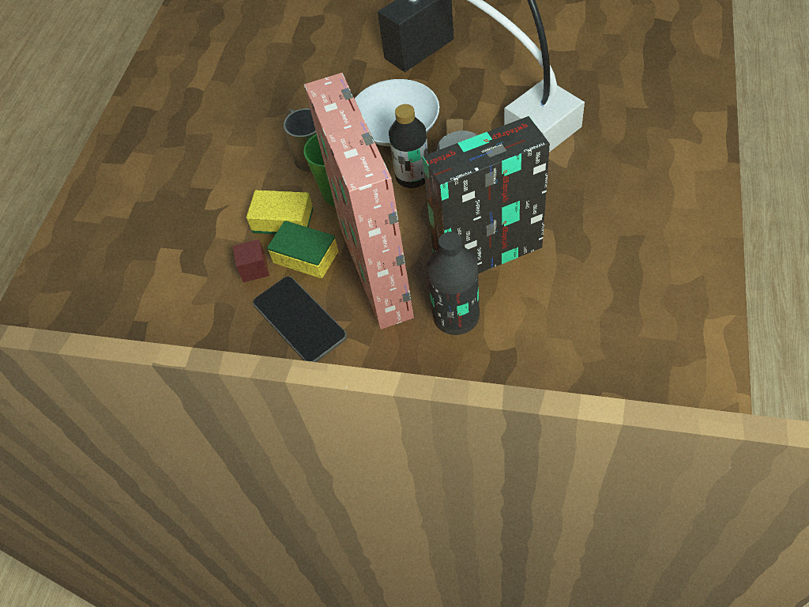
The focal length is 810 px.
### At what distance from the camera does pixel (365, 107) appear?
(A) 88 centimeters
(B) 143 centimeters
B

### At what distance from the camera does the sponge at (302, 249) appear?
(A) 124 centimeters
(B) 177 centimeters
A

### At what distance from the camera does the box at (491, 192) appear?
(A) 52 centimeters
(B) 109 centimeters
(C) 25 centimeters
B

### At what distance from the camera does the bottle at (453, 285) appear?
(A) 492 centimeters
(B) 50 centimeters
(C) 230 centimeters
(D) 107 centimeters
D

